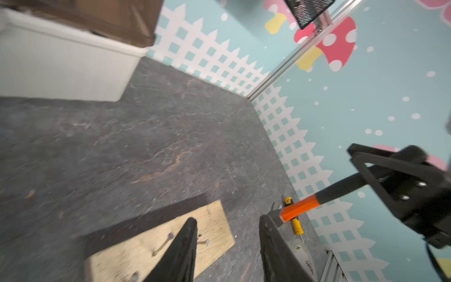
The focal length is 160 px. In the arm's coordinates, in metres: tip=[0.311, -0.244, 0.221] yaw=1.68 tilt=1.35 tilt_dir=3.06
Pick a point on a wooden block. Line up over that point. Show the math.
Wooden block: at (111, 265)
Spot straight below the gripper: (134, 268)
Gap right in the image ≈ -0.024 m
Gap up in the image ≈ 0.001 m
Image right, in the arm's axes = (cos(yaw), sin(yaw)) = (cos(1.68), sin(1.68)) = (-0.109, 0.994)
Image up, in the arm's axes = (-sin(yaw), cos(yaw)) = (-0.994, -0.109)
Move = gap right · image right + gap up · image up = -0.024 · (-0.109, 0.994) + 0.001 · (-0.994, -0.109) = (0.002, -0.024) m
Goal = tip + move = (0.311, -0.244) + (0.002, -0.024) = (0.313, -0.268) m
Length of the move = √(0.002² + (-0.024)²) = 0.024 m
Lined up already (within 0.02 m)? 0.024 ≥ 0.02, so no
